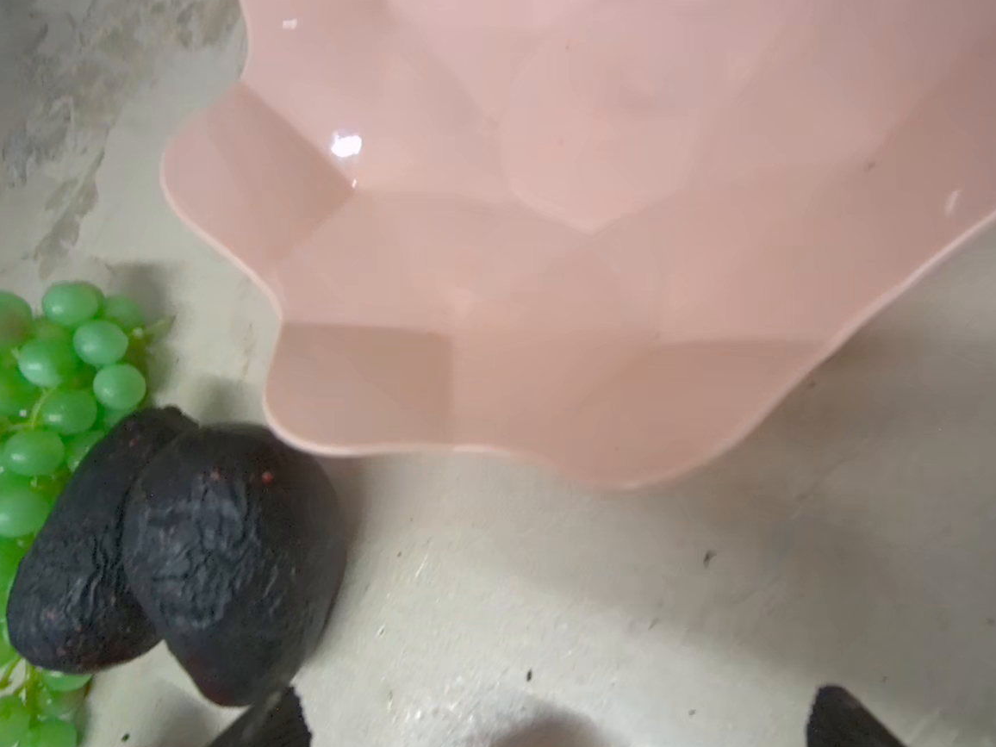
[request] Is the dark bumpy avocado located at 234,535 to be moved right or left in the image to line up with the gripper, which stays still? Format: JSON
[reply] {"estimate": "right"}
[request] Which direction, right or left, gets the fruit bowl located at 602,136 over to the dark bumpy avocado? Format: JSON
[reply] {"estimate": "left"}
[request] which way does the fruit bowl located at 602,136 move in the image to get to the dark bumpy avocado, up or down? Format: JSON
[reply] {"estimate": "down"}
